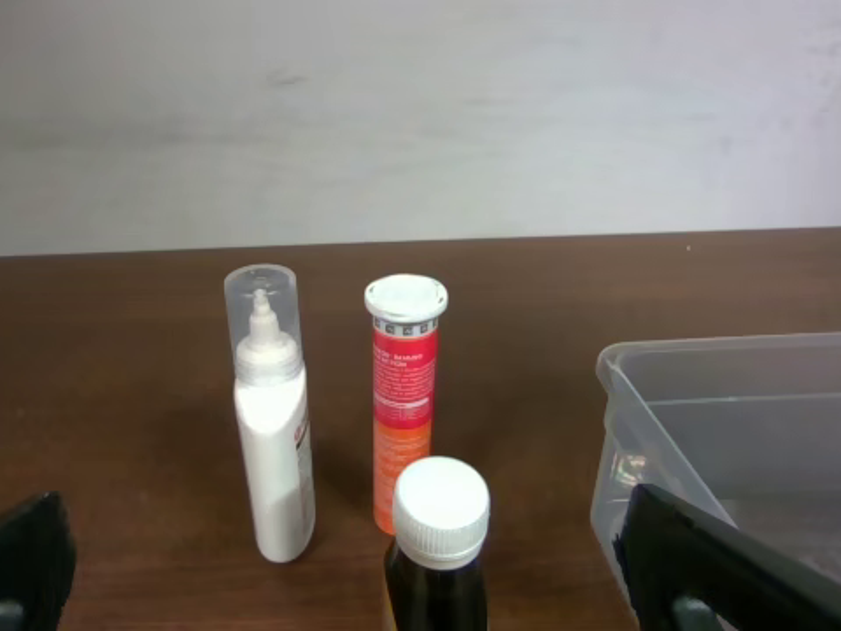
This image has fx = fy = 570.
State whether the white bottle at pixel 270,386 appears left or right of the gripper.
Left, that's it.
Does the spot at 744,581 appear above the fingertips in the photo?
No.
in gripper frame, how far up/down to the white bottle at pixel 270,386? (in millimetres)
The up/down move of the end effector in its own frame that lines it up with the white bottle at pixel 270,386 is 61 millimetres down.
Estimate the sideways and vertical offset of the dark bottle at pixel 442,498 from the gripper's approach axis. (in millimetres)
The alignment correction needed for the dark bottle at pixel 442,498 in the tool frame is 29 millimetres right and 55 millimetres down.
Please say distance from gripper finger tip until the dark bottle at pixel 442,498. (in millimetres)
Around 88 millimetres to the dark bottle at pixel 442,498.
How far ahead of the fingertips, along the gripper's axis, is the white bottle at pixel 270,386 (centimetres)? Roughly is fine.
13 centimetres ahead.
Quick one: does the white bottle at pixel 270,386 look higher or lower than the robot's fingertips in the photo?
The white bottle at pixel 270,386 is higher in the photo.
